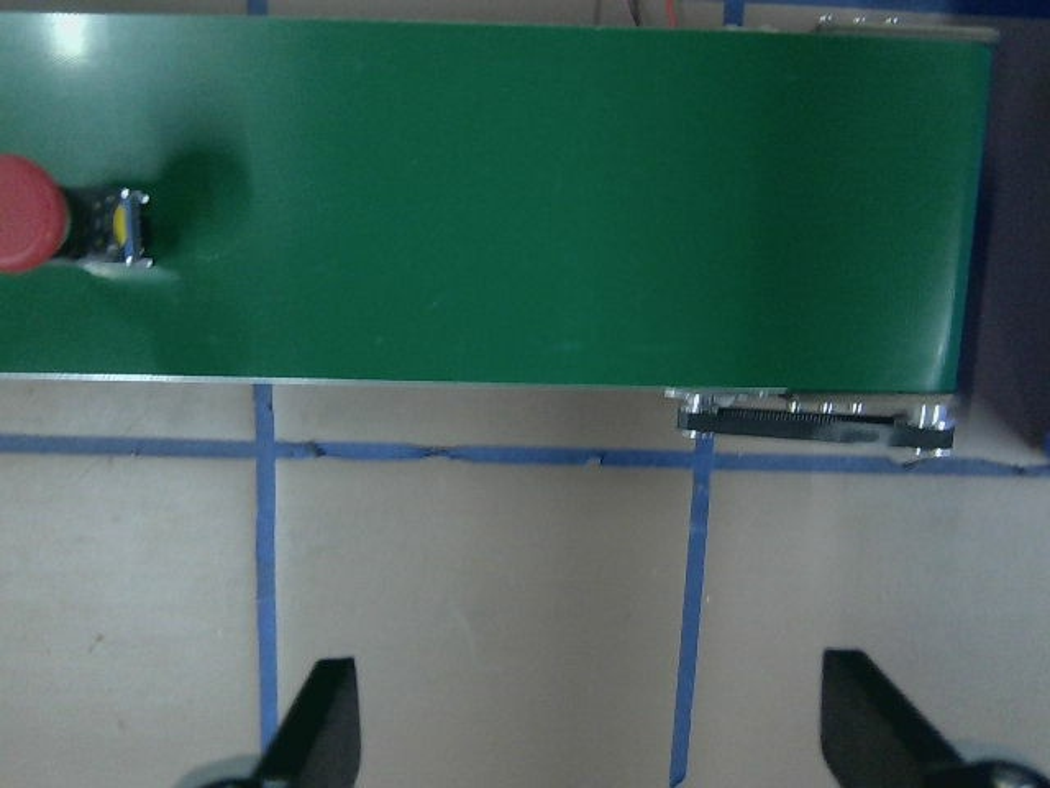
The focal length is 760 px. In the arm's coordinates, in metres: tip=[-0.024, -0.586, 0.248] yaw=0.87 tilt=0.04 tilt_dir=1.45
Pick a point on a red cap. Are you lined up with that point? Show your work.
Red cap: at (35, 214)
Going straight down, the gripper lands at: (537, 456)
Error right in the image ≈ -0.183 m
Error up in the image ≈ 0.115 m
Image right, in the arm's axes = (cos(yaw), sin(yaw)) = (cos(0.87), sin(0.87)) = (0.645, 0.764)
Image up, in the arm's axes = (-sin(yaw), cos(yaw)) = (-0.764, 0.645)
Move = error right × image right + error up × image up = -0.183 × (0.645, 0.764) + 0.115 × (-0.764, 0.645) = (-0.206, -0.066) m
Target = tip + move = (-0.024, -0.586) + (-0.206, -0.066) = (-0.230, -0.652) m
Length of the move = √((-0.206)² + (-0.066)²) = 0.216 m
Lined up (within 0.02 m)? 0.216 ≥ 0.02, so no
